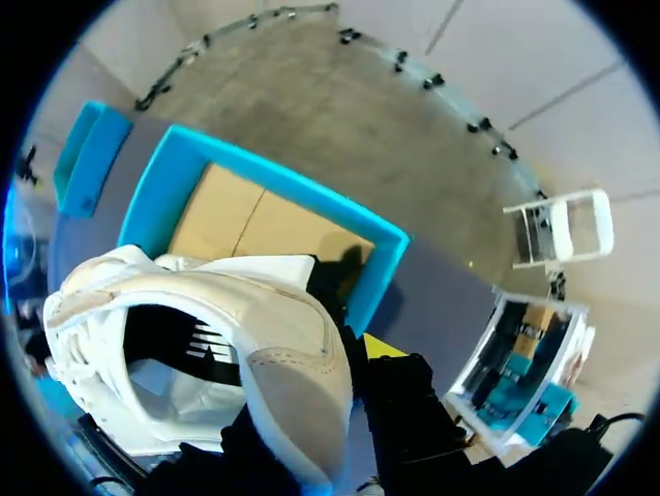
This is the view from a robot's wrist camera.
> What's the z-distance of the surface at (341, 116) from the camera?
46 inches
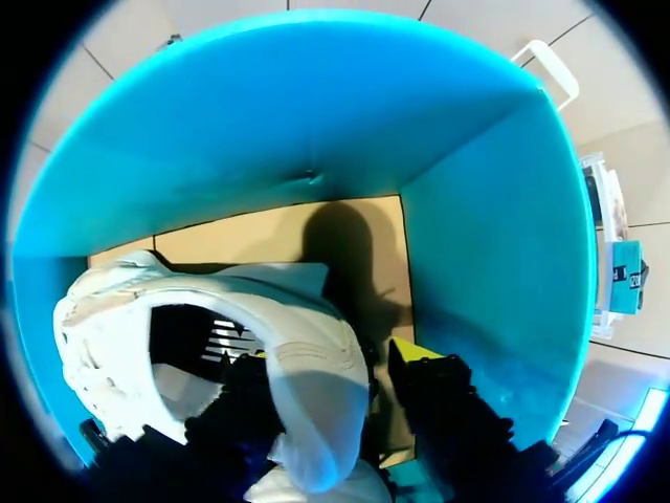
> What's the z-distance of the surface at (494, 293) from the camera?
3 inches
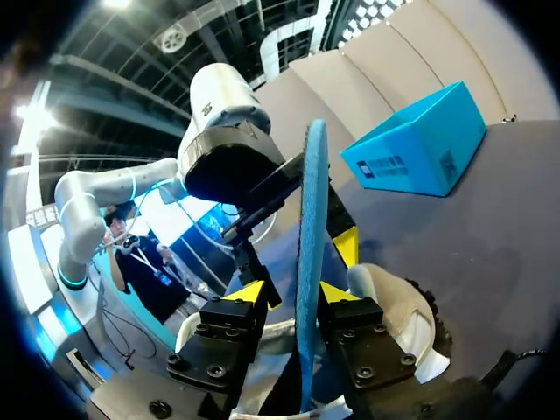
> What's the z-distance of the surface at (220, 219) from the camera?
82 inches
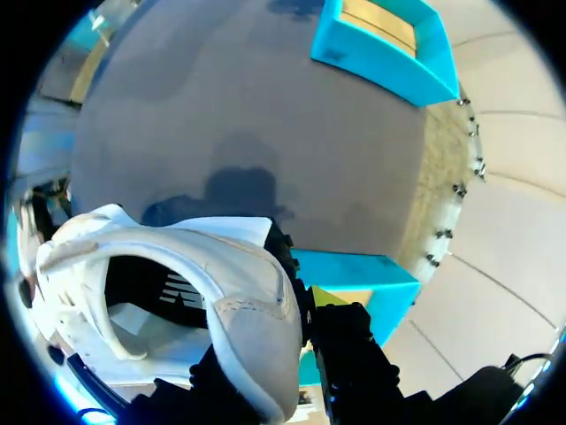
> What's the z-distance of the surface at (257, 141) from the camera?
12 inches
